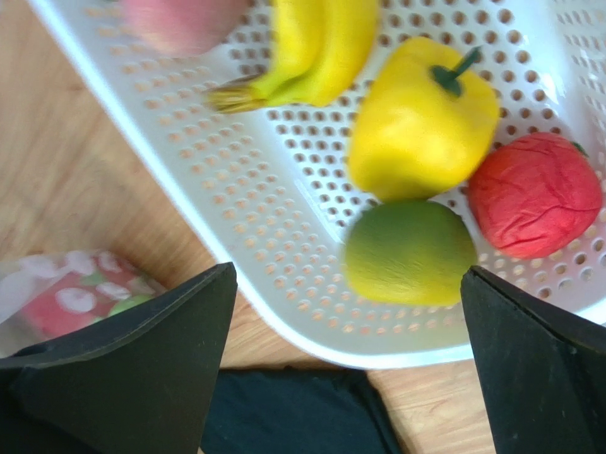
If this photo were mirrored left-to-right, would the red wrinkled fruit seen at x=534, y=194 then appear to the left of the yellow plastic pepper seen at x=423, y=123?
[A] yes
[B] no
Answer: A
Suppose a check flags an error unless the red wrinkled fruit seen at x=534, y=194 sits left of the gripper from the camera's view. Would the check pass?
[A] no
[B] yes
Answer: A
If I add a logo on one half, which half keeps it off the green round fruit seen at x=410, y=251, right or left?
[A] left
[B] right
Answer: A
